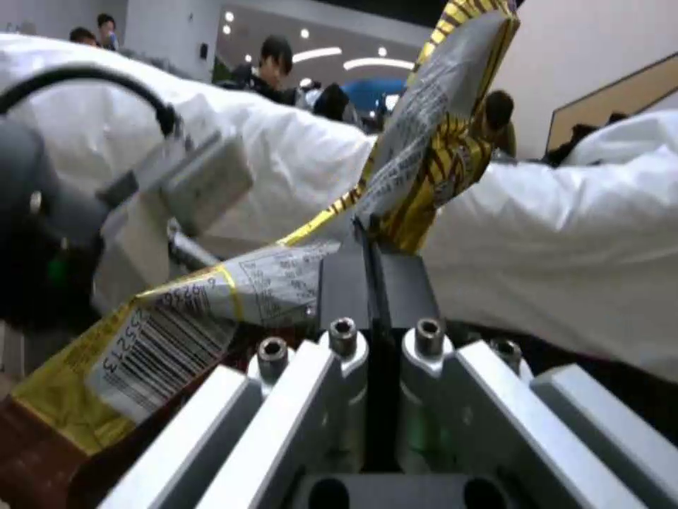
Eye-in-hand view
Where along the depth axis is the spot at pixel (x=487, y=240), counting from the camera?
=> approx. 572 mm
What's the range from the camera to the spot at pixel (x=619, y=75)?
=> approx. 1646 mm
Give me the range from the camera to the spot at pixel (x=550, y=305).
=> approx. 589 mm
